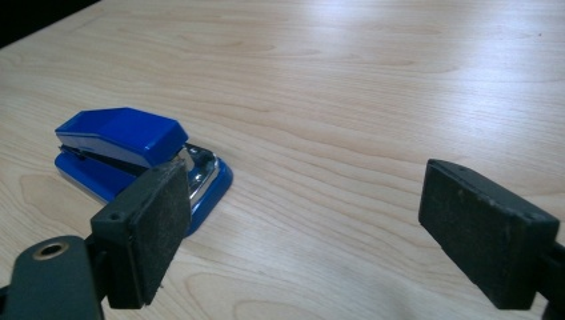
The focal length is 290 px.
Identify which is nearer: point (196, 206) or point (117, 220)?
point (117, 220)

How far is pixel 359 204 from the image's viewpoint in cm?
15.9

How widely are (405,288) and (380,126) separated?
10.8cm

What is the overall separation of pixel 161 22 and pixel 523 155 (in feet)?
1.413

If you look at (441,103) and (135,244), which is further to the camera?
(441,103)

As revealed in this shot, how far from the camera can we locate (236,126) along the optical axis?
22.3 centimetres

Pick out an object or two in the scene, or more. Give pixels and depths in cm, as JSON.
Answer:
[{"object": "stapler", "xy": [125, 150], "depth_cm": 14.1}]

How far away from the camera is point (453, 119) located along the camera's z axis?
192 millimetres

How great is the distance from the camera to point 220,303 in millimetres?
136

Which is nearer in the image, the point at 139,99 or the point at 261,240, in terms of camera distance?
the point at 261,240

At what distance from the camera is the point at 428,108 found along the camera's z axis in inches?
7.95

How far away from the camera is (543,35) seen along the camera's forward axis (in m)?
0.239

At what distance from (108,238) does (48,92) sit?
1.114 feet

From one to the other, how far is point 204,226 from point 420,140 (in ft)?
0.467

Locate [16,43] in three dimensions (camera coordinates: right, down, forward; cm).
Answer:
(-40.0, -17.6, 43.5)

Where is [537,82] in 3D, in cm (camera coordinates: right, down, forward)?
(18.0, -5.5, 20.3)

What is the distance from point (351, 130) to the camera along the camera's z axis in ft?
0.656

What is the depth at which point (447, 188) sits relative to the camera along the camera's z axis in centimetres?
8.3
